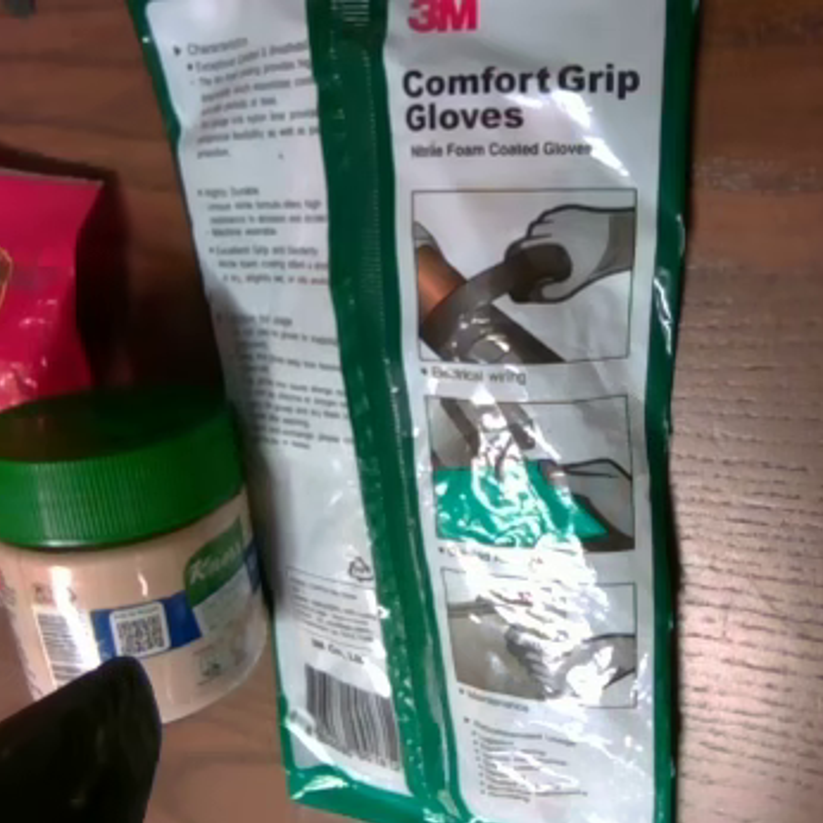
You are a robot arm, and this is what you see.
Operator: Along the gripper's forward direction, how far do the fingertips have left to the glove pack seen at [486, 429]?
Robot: 0.10 m
